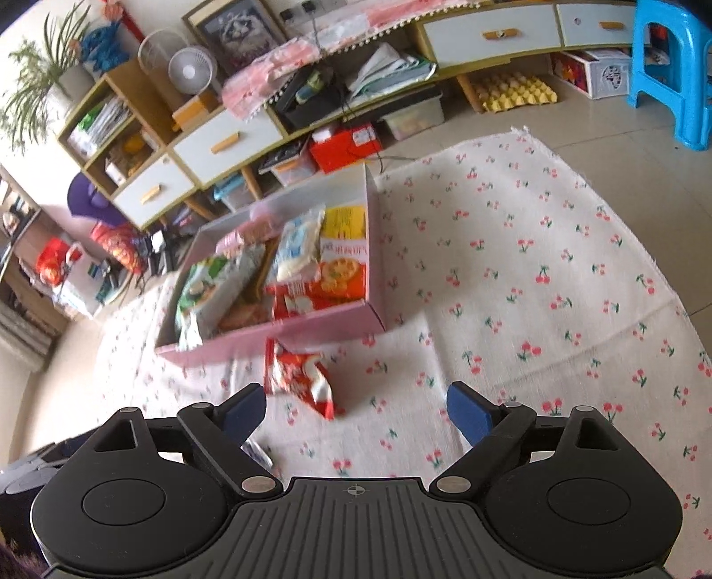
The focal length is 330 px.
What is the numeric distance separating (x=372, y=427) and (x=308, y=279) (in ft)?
0.421

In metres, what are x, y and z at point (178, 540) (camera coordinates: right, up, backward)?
(-0.029, -0.037, -0.038)

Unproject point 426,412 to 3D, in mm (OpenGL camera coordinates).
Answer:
(47, -72, -216)

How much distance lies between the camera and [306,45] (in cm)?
76.1

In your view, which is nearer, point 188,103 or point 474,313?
point 474,313

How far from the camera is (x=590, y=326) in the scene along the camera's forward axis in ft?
0.629

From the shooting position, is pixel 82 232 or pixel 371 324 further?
pixel 82 232

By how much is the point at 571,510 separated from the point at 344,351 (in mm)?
235

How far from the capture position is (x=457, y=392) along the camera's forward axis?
119 millimetres

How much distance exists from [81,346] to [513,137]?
2.136m

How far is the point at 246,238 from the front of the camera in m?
0.344

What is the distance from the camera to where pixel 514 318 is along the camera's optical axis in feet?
0.736

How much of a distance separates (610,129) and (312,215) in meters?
1.004

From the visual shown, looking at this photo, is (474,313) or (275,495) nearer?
(275,495)

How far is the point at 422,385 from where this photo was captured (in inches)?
9.00

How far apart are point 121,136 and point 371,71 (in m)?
0.980

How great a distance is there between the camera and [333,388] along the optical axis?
0.841 ft

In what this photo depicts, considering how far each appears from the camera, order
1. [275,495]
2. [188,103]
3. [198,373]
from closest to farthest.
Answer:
[275,495] < [198,373] < [188,103]

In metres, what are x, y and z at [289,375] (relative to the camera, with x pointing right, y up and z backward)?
(-0.052, -0.052, -0.246)

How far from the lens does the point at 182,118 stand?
860 mm

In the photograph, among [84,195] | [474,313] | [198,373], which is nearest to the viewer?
[474,313]

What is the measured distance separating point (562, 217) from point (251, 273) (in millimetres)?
308

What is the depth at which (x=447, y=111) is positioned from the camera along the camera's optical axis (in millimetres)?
1016
